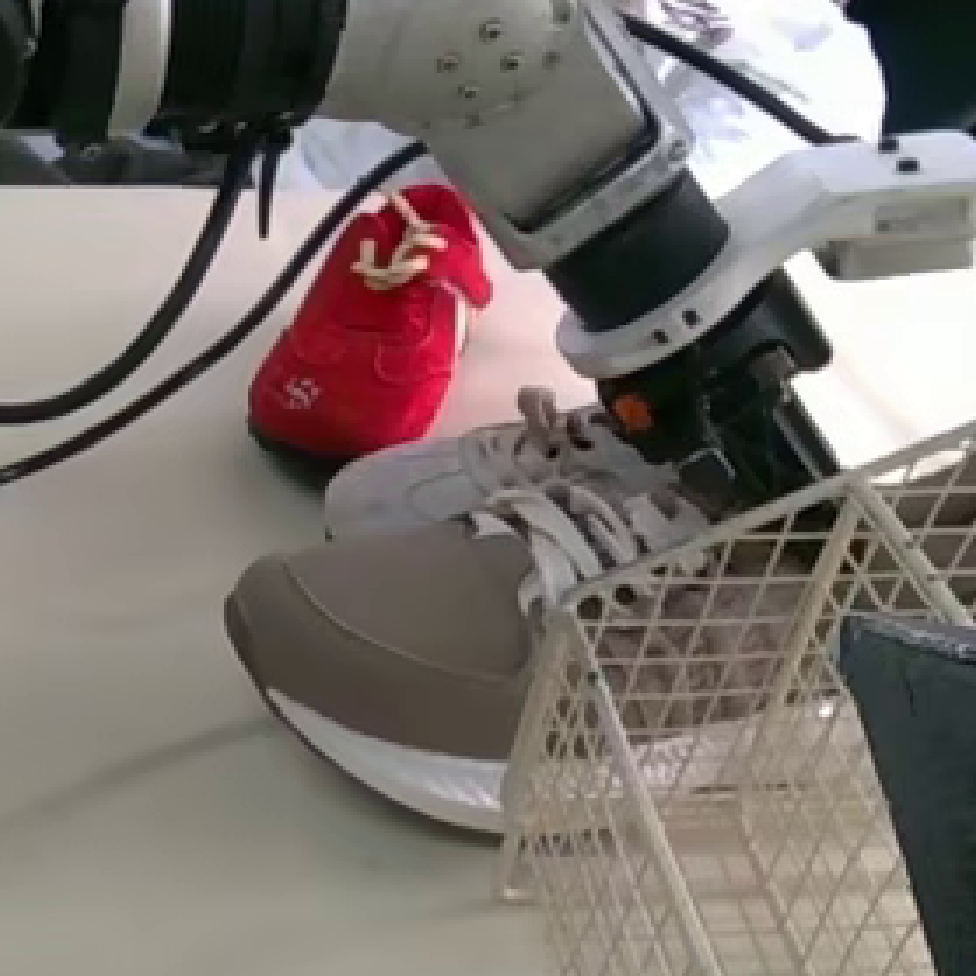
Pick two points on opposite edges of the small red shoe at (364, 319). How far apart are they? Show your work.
Real size ≈ 6.6 cm
Edge pixels: (311, 287), (451, 372)
Size in the image = √((451 - 311)² + (372 - 287)²) = 164 px
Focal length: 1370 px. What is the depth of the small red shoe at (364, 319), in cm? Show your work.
Depth = focal length · real size / size in the image = 1370 · 6.6 / 164 = 55.1 cm
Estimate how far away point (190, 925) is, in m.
0.359
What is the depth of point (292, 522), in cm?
49.1
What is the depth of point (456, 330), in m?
0.537
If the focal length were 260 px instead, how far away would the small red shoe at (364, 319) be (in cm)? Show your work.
Depth = focal length · real size / size in the image = 260 · 6.6 / 164 = 10.5 cm
